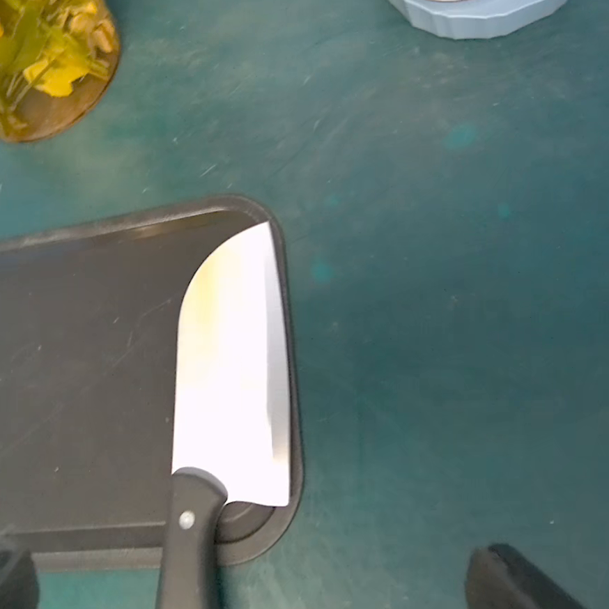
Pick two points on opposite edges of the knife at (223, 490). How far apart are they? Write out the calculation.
Actual size ≈ 6.6 cm
Edge pixels: (171, 486), (289, 496)
Size in the image = √((289 - 171)² + (496 - 486)²) = 118 px
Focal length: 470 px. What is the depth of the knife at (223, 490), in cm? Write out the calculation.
Depth = focal length × actual size / size in the image = 470 × 6.6 / 118 = 26.3 cm
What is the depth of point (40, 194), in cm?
36.9
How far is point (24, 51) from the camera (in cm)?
33.7
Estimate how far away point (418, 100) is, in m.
0.315
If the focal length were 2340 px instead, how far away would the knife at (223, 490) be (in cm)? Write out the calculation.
Depth = focal length × actual size / size in the image = 2340 × 6.6 / 118 = 130.9 cm
